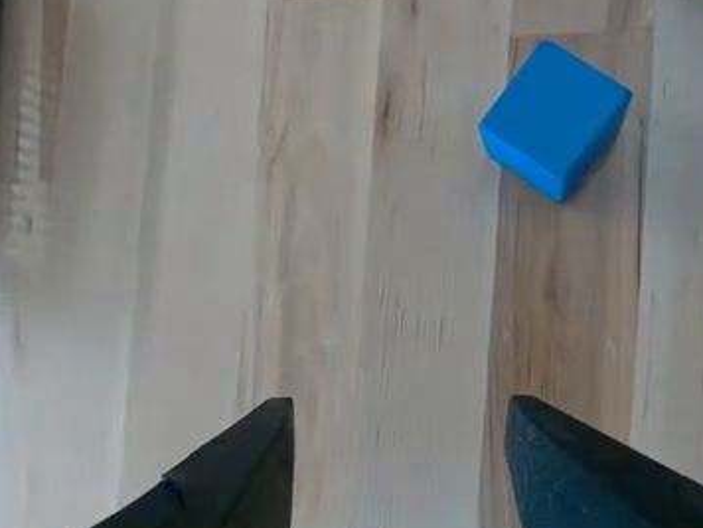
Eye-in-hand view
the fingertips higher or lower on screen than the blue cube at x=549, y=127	lower
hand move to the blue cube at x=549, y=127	right: 0.045 meters, up: 0.045 meters, forward: 0.087 meters
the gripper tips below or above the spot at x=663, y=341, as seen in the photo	below
